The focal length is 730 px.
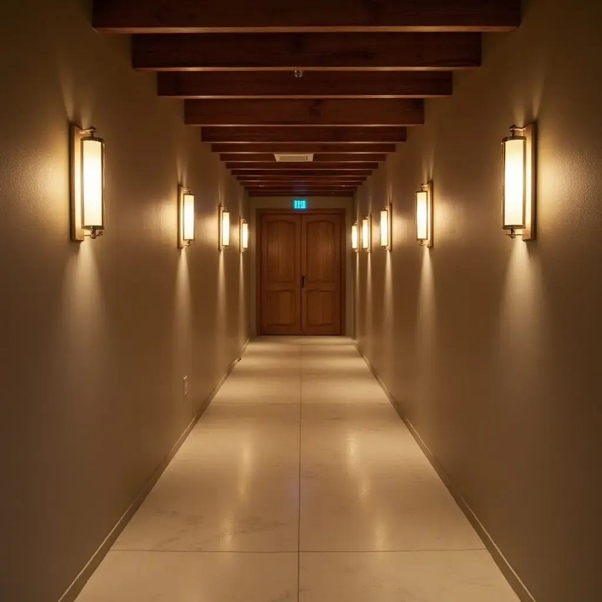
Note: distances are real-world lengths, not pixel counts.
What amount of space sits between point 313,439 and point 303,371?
328 centimetres

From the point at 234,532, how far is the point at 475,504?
121 centimetres

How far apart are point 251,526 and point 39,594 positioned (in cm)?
140

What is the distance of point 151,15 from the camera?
318 centimetres

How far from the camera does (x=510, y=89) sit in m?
3.10

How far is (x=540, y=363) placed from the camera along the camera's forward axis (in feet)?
8.79

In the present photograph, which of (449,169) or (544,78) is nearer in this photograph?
(544,78)

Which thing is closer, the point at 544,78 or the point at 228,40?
the point at 544,78

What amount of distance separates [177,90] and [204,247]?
89.1 inches

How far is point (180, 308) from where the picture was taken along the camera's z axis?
5254 mm

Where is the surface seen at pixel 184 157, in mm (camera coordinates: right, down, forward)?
(-870, -1067, 5453)

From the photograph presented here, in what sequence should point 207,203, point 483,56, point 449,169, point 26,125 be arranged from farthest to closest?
1. point 207,203
2. point 449,169
3. point 483,56
4. point 26,125

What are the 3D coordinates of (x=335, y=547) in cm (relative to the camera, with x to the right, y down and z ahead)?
(16, 116, 344)

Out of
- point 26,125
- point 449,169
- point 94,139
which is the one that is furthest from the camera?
point 449,169

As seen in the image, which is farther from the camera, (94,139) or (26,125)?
(94,139)

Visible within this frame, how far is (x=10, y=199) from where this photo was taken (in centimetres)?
221

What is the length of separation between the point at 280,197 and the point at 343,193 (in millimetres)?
1066

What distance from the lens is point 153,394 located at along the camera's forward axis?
14.4 ft

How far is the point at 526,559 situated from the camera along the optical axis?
2824 mm

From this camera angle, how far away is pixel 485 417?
347 centimetres

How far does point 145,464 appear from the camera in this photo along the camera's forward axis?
4188 mm

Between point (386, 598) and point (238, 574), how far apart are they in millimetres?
652

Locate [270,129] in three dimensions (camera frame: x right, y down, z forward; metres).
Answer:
(-0.25, -1.45, 6.15)
